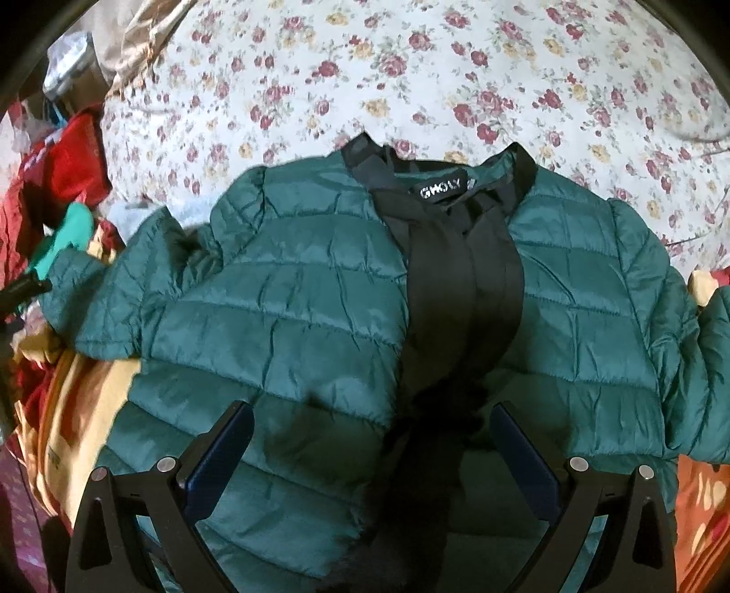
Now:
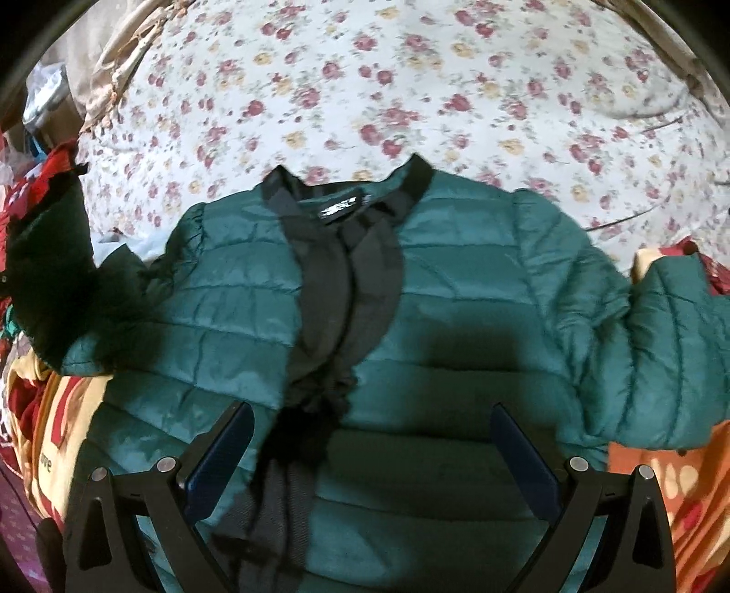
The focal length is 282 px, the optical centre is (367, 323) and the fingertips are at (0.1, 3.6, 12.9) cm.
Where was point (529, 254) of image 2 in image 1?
[629, 268]
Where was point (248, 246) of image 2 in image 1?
[328, 219]
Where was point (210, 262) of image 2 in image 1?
[274, 234]
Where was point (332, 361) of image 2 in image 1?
[459, 368]
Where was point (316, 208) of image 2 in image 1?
[414, 185]
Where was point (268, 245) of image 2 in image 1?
[354, 220]
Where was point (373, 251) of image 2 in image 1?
[488, 242]
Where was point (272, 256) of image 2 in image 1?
[362, 233]
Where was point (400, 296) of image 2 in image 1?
[523, 297]
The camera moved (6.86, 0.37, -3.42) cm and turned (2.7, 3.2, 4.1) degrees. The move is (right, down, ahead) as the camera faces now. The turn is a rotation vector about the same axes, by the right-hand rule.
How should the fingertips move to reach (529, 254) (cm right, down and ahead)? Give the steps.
Match in image 1: (629, 268)
Lens distortion: too large to triangulate
Estimated depth ≈ 19.9 cm
Right of the camera ≈ 13.3 cm
Down from the camera ≈ -5.6 cm
From the fingertips = (right, down, depth) - fingertips = (13.3, -5.6, 19.9) - (0.1, 3.6, 12.9) = (13.2, -9.2, 7.0) cm
Between the fingers? no
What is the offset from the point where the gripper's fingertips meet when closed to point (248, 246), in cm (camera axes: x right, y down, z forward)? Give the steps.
Match in image 1: (328, 219)
Lens distortion: too large to triangulate
Estimated depth ≈ 25.7 cm
Right of the camera ≈ -11.9 cm
Down from the camera ≈ -7.7 cm
From the fingertips = (right, down, depth) - fingertips = (-11.9, -7.7, 25.7) - (0.1, 3.6, 12.9) = (-12.0, -11.3, 12.8) cm
Between the fingers? no
